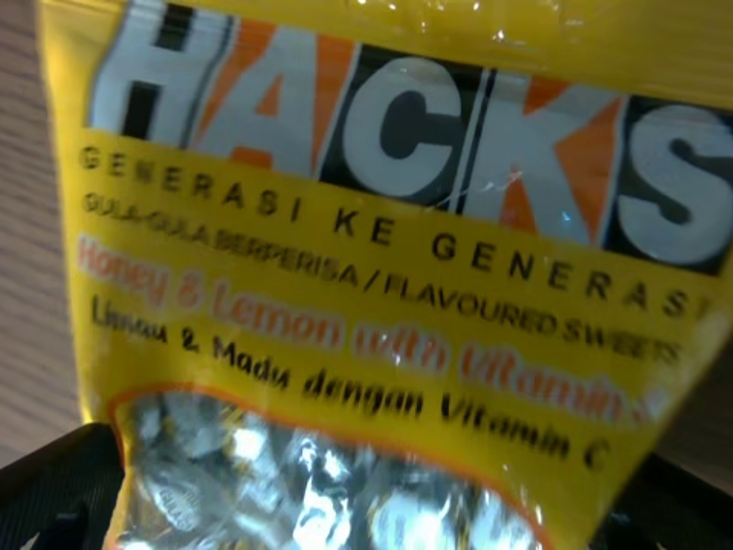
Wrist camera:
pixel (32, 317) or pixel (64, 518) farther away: pixel (32, 317)
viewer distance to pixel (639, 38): 74 mm
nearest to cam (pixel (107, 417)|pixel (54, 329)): pixel (107, 417)
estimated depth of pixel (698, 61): 73 mm
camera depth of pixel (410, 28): 79 mm
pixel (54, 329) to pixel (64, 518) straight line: 57 mm
